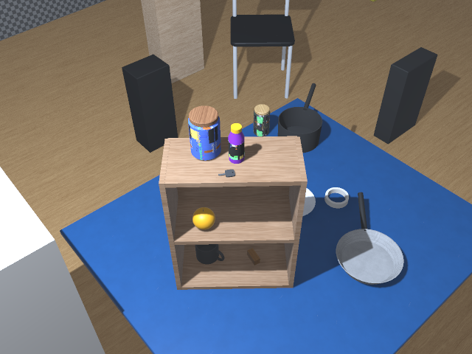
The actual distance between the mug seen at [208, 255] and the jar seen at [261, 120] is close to 0.8 m.
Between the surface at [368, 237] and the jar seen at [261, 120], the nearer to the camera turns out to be the surface at [368, 237].
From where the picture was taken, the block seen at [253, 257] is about 1.7 m away.
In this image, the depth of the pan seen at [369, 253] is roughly 1.8 m.
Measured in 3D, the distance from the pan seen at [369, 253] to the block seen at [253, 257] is 0.4 m.
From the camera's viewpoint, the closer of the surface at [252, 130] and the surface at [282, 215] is the surface at [282, 215].
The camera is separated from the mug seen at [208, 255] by 1.7 m.
